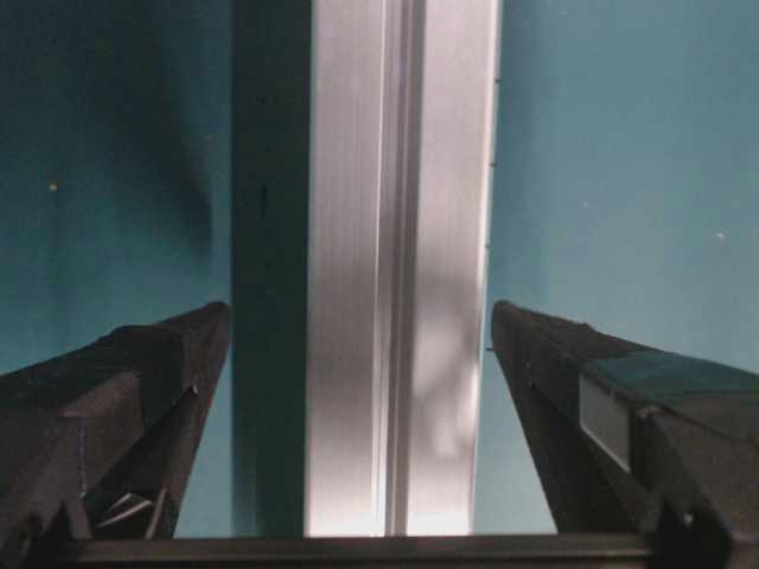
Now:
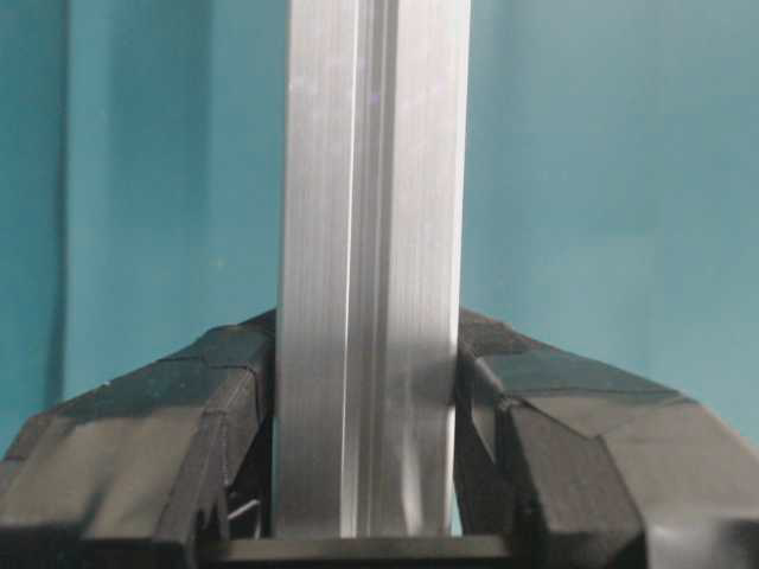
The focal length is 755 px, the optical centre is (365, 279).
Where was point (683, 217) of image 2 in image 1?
out of view
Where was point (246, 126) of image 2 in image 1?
out of view
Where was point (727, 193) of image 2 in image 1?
out of view
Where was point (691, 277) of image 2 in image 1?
out of view
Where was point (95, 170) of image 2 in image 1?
out of view
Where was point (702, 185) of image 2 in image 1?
out of view
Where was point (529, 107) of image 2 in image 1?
out of view
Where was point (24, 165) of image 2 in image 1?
out of view
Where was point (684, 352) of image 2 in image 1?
out of view
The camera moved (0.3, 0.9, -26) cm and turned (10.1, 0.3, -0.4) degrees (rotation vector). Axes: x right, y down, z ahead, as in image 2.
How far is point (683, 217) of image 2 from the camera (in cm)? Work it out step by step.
Same point in image 1: out of view, so can't triangulate
Depth ≈ 44.8 cm
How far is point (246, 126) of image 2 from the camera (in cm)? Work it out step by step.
Same point in image 1: out of view, so can't triangulate
Depth ≈ 44.5 cm
